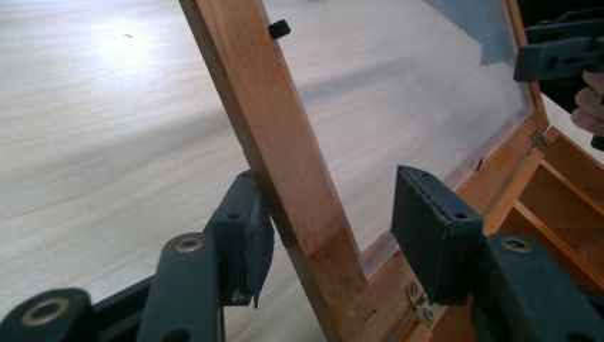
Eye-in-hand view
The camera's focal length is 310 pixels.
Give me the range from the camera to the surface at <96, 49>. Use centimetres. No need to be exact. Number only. 19
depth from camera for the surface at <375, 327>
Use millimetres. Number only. 86
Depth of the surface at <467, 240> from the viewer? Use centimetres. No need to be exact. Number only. 7
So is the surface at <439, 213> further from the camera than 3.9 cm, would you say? yes
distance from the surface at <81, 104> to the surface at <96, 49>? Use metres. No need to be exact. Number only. 0.05
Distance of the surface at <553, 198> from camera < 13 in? yes
